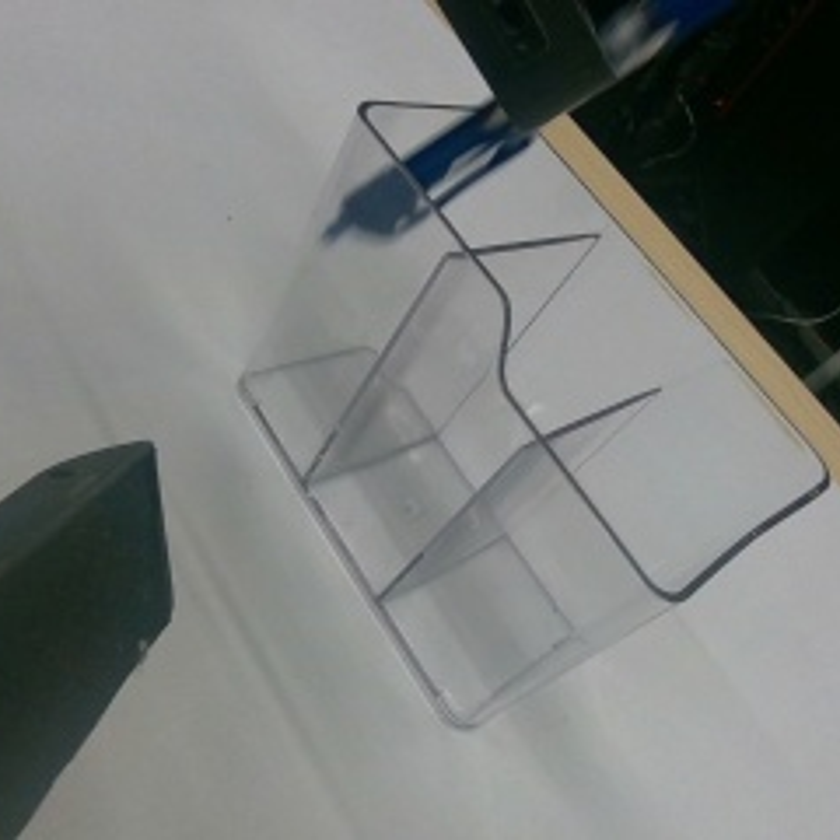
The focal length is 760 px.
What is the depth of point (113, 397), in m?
0.21
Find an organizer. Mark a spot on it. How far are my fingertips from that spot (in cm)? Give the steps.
Where the fingertips would meet: at (524, 463), depth ≈ 11.2 cm
Organizer: at (540, 453), depth ≈ 15.5 cm
Ahead = object depth - fingertip depth = 15.5 - 11.2 = 4.3 cm
Right of the fingertips ≈ 0.7 cm
Down from the fingertips ≈ 0.0 cm
Straight-line distance = √(ahead² + right² + down²) = √(4.3² + 0.7² + 0.0²) = 4.4 cm
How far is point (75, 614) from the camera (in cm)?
7.1
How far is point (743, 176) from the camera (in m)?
1.68
